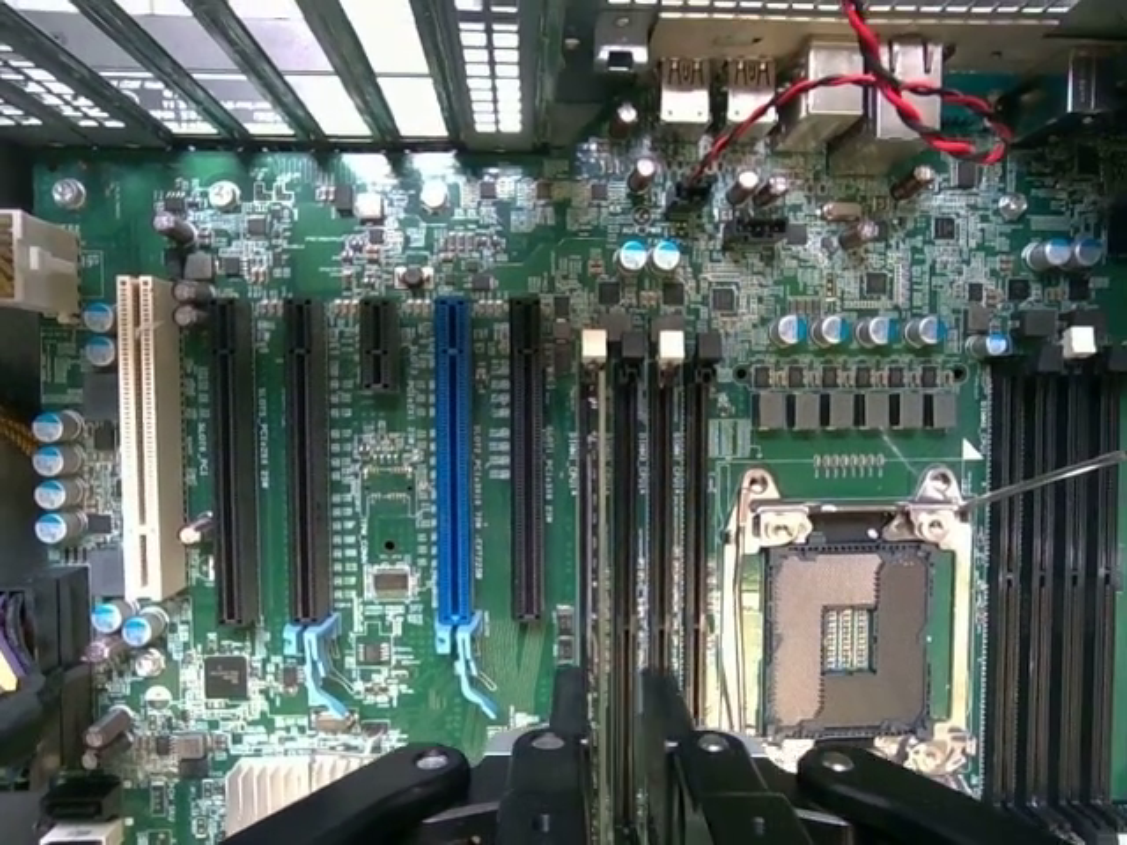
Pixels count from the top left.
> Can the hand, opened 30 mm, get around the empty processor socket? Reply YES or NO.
NO.
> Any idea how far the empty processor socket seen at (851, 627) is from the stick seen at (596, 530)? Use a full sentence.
As the crow flies, the empty processor socket to the stick is 84 mm.
